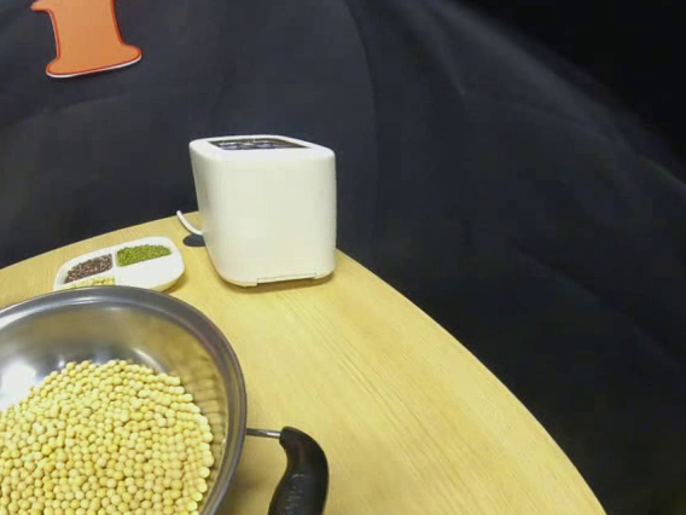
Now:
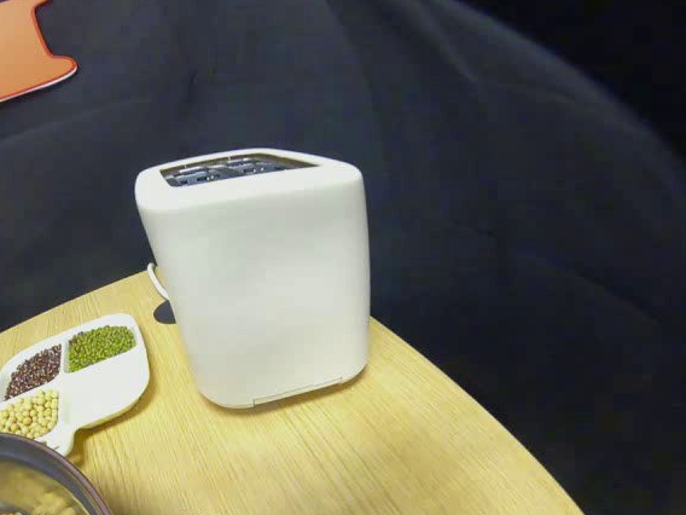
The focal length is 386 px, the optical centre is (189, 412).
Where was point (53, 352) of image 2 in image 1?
[104, 258]
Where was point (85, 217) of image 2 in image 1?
[130, 173]
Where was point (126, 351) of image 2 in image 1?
[165, 256]
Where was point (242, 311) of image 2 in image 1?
[256, 224]
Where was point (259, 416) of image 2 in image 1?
[260, 294]
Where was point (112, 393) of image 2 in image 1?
[157, 282]
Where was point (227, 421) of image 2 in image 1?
[238, 296]
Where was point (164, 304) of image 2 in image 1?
[192, 235]
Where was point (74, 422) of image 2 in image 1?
hidden
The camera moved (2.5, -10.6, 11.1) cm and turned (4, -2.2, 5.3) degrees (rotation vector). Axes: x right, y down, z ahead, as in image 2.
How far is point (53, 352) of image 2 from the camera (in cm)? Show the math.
Same point in image 1: (104, 258)
Lens distortion: too large to triangulate
Depth by eye ≈ 34.6 cm
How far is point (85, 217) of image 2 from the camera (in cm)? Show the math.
Same point in image 1: (130, 173)
Lens distortion: too large to triangulate
Depth by eye ≈ 45.7 cm
